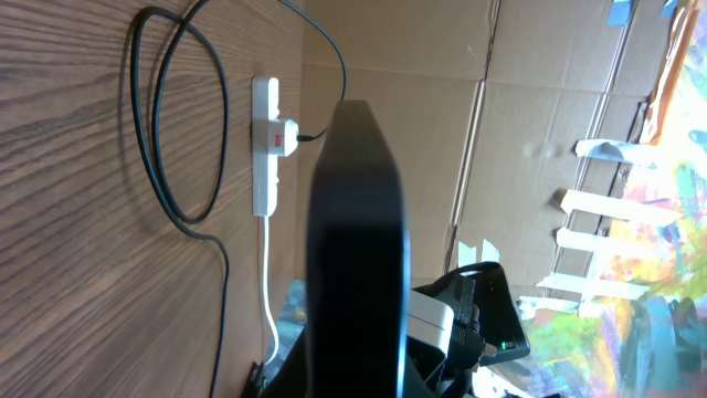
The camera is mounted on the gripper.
line length the surface at (x=663, y=174) to the surface at (x=565, y=332) (meters)	0.534
the surface at (x=612, y=347) camera distance (meters)	1.124
the surface at (x=663, y=174) z distance from camera (meters)	0.939
camera depth of the surface at (x=168, y=374) (meters)	0.320
